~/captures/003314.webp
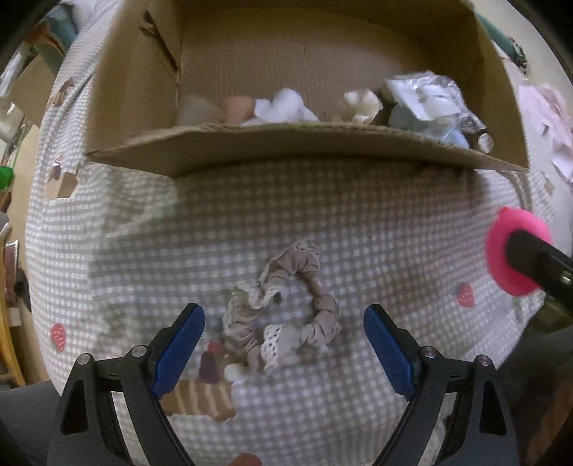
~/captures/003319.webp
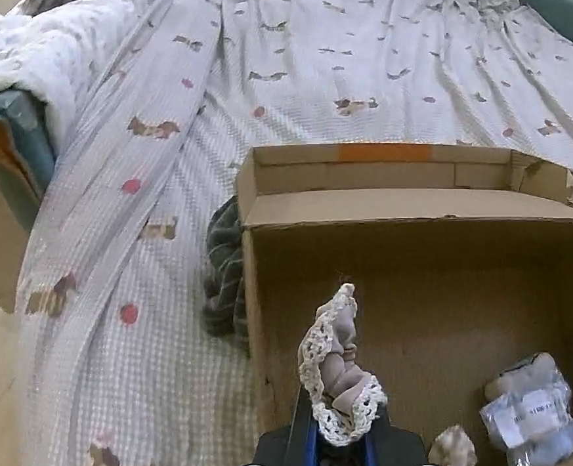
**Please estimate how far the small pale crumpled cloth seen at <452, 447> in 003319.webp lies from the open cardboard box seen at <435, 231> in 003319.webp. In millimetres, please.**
It comes to 151 mm.

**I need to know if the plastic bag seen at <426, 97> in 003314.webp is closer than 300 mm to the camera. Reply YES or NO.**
YES

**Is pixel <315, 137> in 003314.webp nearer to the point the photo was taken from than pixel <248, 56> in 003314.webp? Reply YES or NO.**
YES

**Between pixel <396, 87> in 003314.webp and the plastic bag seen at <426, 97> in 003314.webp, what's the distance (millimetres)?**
It comes to 26 mm.

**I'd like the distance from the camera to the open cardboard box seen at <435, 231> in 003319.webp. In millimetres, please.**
That's 256 mm.

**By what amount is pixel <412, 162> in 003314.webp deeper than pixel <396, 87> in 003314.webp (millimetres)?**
26 mm behind.

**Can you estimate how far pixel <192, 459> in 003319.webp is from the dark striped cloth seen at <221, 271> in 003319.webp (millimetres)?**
Roughly 163 mm.

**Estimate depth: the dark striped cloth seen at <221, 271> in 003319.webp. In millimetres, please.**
The dark striped cloth seen at <221, 271> in 003319.webp sits about 355 mm away.

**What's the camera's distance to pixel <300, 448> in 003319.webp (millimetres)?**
Around 84 mm.

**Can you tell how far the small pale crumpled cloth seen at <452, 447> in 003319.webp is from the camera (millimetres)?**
It's 233 mm away.

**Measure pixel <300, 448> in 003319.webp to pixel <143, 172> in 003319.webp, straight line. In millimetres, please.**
Around 475 mm.

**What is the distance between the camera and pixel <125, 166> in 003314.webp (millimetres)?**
Roughly 72 mm from the viewpoint.

